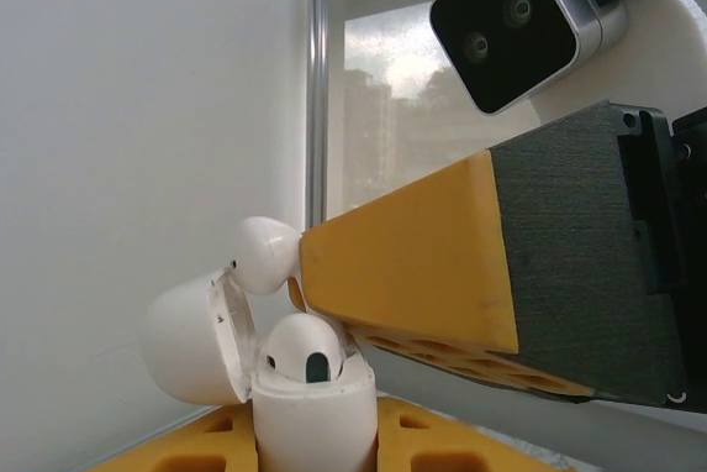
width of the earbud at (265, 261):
0.5 in.
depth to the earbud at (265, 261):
3.8 in.
